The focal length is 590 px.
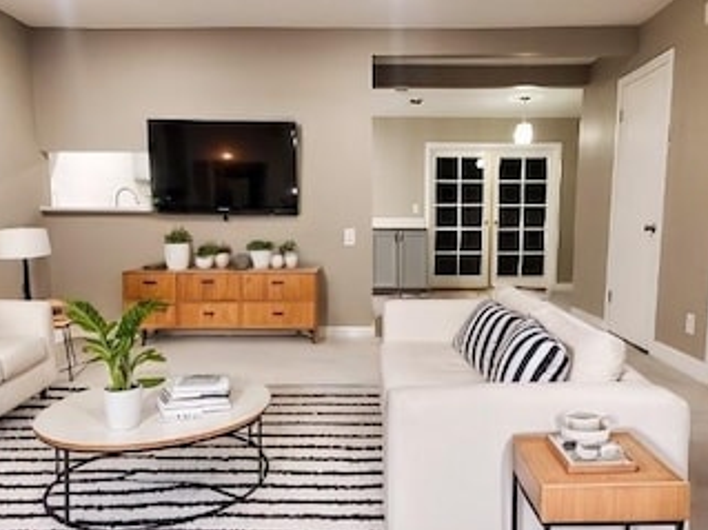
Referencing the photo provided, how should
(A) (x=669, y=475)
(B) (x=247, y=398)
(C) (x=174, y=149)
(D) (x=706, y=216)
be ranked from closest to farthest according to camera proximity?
1. (A) (x=669, y=475)
2. (B) (x=247, y=398)
3. (D) (x=706, y=216)
4. (C) (x=174, y=149)

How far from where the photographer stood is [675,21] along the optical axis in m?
4.31

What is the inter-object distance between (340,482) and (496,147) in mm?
6468

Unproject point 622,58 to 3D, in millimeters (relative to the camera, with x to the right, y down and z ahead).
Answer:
(2279, -1759, 5188)

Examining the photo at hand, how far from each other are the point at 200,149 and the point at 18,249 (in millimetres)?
1616

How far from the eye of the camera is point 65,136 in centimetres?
495

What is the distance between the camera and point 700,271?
13.0 ft

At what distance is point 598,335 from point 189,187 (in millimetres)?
3726

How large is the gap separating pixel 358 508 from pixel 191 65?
3.95 meters

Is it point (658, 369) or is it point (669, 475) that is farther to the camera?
point (658, 369)

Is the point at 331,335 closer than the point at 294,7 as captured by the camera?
No

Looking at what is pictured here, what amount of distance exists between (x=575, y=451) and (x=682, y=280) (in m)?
3.17

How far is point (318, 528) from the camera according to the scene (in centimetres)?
210

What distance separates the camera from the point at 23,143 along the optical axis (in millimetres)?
4713

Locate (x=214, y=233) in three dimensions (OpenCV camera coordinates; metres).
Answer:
(-1.21, -0.26, 5.04)

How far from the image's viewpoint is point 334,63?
4.92 m

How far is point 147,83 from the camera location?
4896 mm

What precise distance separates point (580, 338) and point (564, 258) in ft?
21.6

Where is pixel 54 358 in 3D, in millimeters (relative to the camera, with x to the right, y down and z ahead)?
(-1798, 559, 3457)

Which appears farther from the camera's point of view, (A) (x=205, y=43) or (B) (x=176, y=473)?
(A) (x=205, y=43)

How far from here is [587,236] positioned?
5920 mm

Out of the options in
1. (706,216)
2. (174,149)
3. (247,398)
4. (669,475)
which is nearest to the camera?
(669,475)

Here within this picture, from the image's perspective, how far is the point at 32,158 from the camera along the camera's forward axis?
4828 mm
